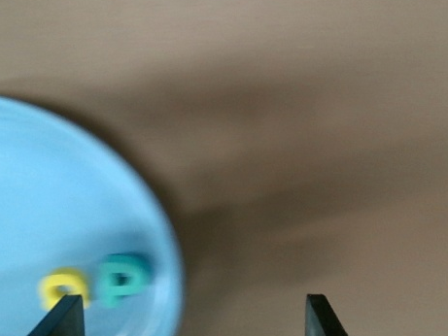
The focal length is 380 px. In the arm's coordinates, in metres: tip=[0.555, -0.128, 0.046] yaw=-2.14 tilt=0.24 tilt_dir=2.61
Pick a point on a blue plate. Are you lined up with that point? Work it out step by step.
Blue plate: at (17, 197)
Spot straight below the gripper: (200, 240)
Offset right in the picture ≈ -0.096 m
Offset up in the picture ≈ 0.031 m
Picture right, in the arm's axes = (cos(yaw), sin(yaw)) = (cos(-2.14), sin(-2.14)) = (-0.539, -0.842)
Picture up, in the arm's axes = (-sin(yaw), cos(yaw)) = (0.842, -0.539)
Move = offset right · picture right + offset up · picture up = -0.096 · (-0.539, -0.842) + 0.031 · (0.842, -0.539) = (0.078, 0.064) m
New position = tip + move = (0.555, -0.128) + (0.078, 0.064) = (0.633, -0.064) m
Distance to move = √(0.078² + 0.064²) = 0.101 m
Lined up (within 0.02 m)? 0.101 ≥ 0.02, so no
